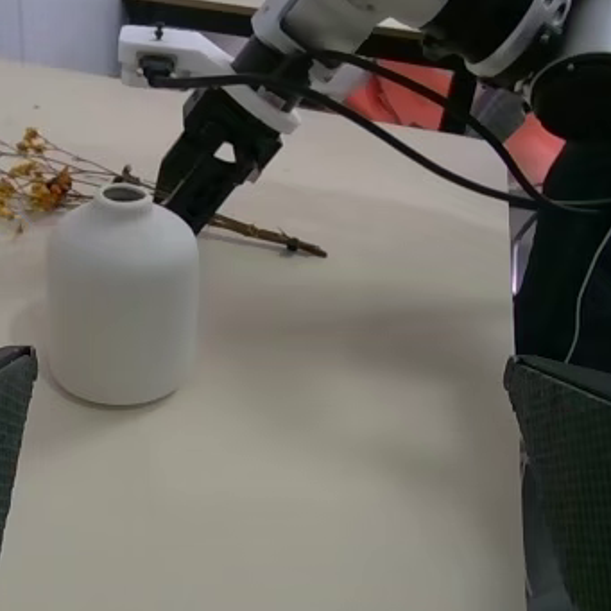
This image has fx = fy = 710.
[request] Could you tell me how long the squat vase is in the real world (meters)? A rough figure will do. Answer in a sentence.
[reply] The true length of the squat vase, not its pixel size, is 0.10 meters.
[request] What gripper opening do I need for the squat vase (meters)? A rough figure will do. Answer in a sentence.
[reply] The squat vase has a width of 0.07 meters.
